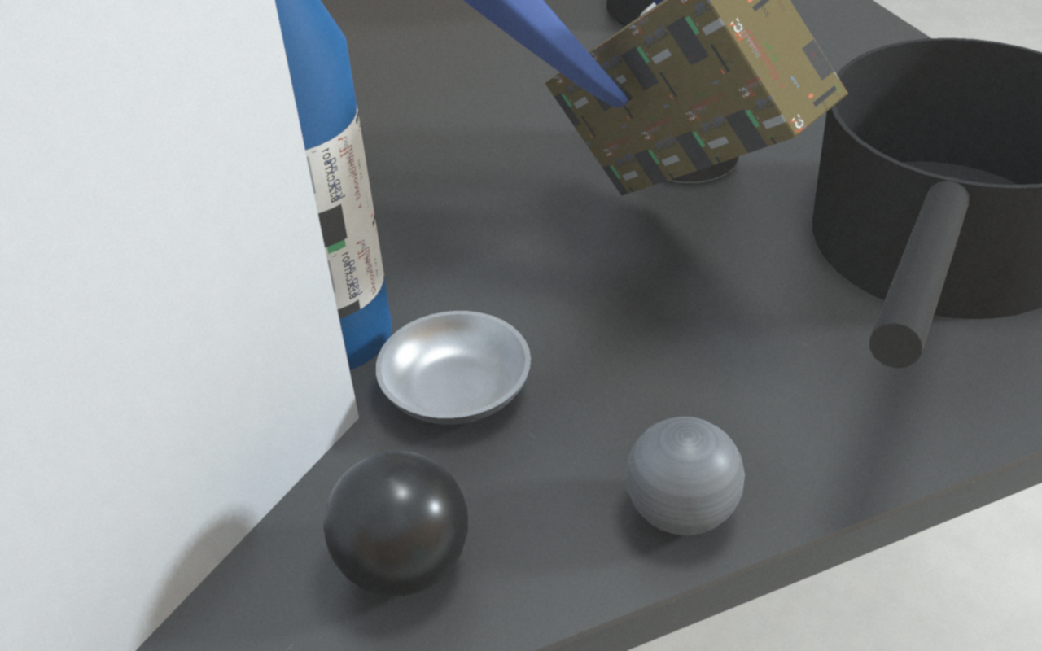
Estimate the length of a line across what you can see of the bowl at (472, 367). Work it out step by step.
Physical size ≈ 8.5 cm
Edge pixels: (376, 367), (529, 367)
Size in pixels = 529 − 376 = 153 px
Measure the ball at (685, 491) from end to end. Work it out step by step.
Physical size ≈ 5.5 cm
Edge pixels: (685, 417), (685, 535)
Size in pixels = 535 − 417 = 118 px
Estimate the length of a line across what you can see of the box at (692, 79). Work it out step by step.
Physical size ≈ 8.7 cm
Edge pixels: (647, 11), (742, 155)
Size in pixels = √((742 − 647)² + (155 − 11)²) = 173 px
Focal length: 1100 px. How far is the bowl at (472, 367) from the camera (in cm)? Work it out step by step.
Depth = focal length × physical size ÷ size in pixels = 1100 × 8.5 ÷ 153 = 61.1 cm
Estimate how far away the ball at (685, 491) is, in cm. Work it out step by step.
Depth = focal length × physical size ÷ size in pixels = 1100 × 5.5 ÷ 118 = 51.3 cm
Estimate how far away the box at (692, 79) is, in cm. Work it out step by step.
Depth = focal length × physical size ÷ size in pixels = 1100 × 8.7 ÷ 173 = 55.3 cm
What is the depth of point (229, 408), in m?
0.505
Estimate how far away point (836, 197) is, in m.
0.661
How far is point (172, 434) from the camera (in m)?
0.477
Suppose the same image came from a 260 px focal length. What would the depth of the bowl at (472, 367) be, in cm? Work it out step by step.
Depth = focal length × physical size ÷ size in pixels = 260 × 8.5 ÷ 153 = 14.4 cm
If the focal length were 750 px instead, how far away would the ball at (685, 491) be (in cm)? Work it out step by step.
Depth = focal length × physical size ÷ size in pixels = 750 × 5.5 ÷ 118 = 35.0 cm
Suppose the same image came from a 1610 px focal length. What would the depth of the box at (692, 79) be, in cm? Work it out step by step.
Depth = focal length × physical size ÷ size in pixels = 1610 × 8.7 ÷ 173 = 81.0 cm
